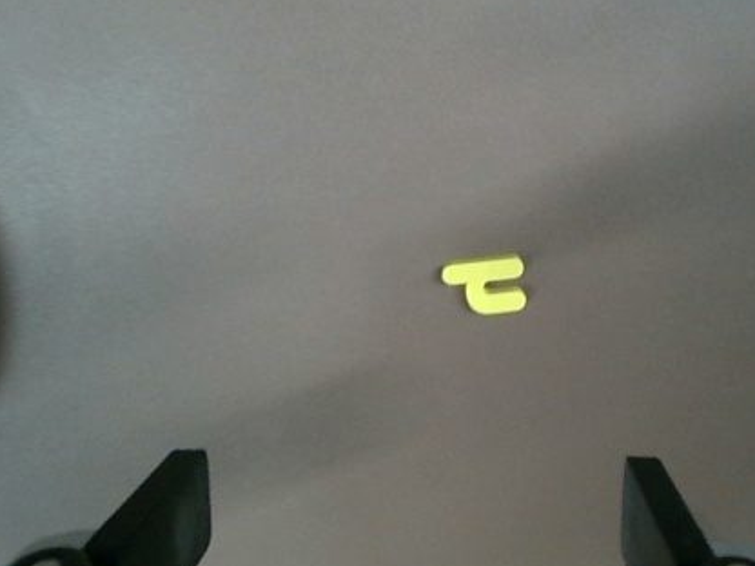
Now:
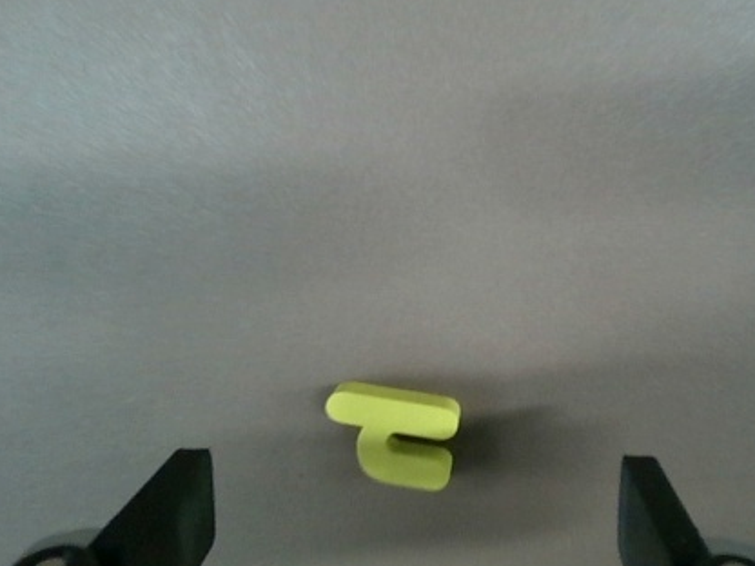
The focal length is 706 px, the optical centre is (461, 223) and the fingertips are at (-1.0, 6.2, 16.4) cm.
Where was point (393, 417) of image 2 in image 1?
[483, 272]
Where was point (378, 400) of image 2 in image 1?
[471, 264]
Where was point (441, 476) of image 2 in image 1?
[521, 300]
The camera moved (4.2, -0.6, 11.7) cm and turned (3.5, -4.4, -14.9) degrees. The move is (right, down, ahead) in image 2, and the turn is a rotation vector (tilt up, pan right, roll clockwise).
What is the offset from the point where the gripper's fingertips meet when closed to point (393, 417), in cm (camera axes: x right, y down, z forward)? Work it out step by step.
Match in image 1: (483, 272)
Lens distortion: small
With the camera's turn undone = (483, 272) rotated by (-3.5, 4.4, 14.9) degrees = (518, 327)
Parallax in x = 518 − 393 = 125 px
Pixels from centre = 518 − 461 = 57 px
Depth = (focal length × move right − pixels from centre × move ahead) / parallax = (706 × 4.2 − 57 × 11.7) / 125 = (2965.2 − 666.9) / 125 = 2298.3 / 125 = 18.4 cm
Right of the camera = (x − centre x) × depth / focal length = (393 − 461) × 18.4 / 706 = -1.8 cm
Down from the camera = (y − centre y) × depth / focal length = (417 − 223) × 18.4 / 706 = 5.1 cm
Offset = (right, down, depth) − fingertips = (-1.8, 5.1, 18.4) − (-1.0, 6.2, 16.4) = (-0.8, -1.1, 2.0) cm
Would the fingertips close on that exact spot? no
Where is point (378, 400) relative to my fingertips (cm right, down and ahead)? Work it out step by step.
Match in image 1: (471, 264)
Lens distortion: small
With the camera's turn undone = (471, 264) rotated by (-3.5, 4.4, 14.9) degrees = (508, 315)
Parallax in x = 508 − 378 = 130 px
Pixels from centre = 508 − 461 = 47 px
Depth = (focal length × move right − pixels from centre × move ahead) / parallax = (706 × 4.2 − 47 × 11.7) / 130 = (2965.2 − 549.9) / 130 = 2415.3 / 130 = 18.6 cm
Right of the camera = (x − centre x) × depth / focal length = (378 − 461) × 18.6 / 706 = -2.2 cm
Down from the camera = (y − centre y) × depth / focal length = (400 − 223) × 18.6 / 706 = 4.7 cm
Offset = (right, down, depth) − fingertips = (-2.2, 4.7, 18.6) − (-1.0, 6.2, 16.4) = (-1.2, -1.5, 2.2) cm
Would the fingertips close on that exact spot? no
